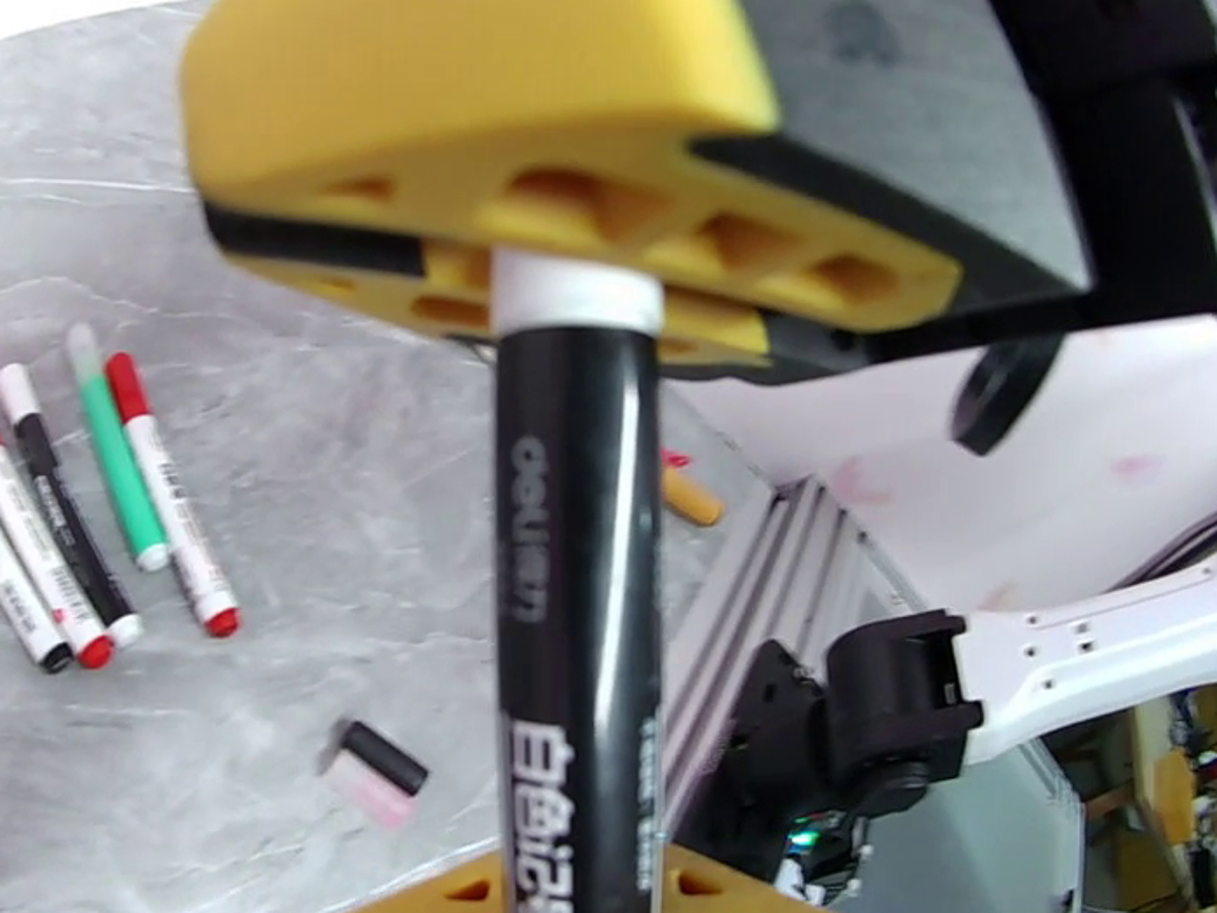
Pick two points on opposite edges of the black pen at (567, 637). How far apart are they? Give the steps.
Real size ≈ 1.3 cm
Endpoints: (497, 638), (660, 637)
Size in pixels = √((660 − 497)² + (638 − 637)²) = 163 px
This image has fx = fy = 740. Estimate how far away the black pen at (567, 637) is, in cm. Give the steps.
Distance from the camera = focal length × real size ÷ size in pixels = 740 × 1.3 ÷ 163 = 5.9 cm
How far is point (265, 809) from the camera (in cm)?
24.9
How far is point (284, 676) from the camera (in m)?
0.282
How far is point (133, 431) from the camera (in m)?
0.274
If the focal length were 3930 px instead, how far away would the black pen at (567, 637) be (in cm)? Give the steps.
Distance from the camera = focal length × real size ÷ size in pixels = 3930 × 1.3 ÷ 163 = 31.3 cm
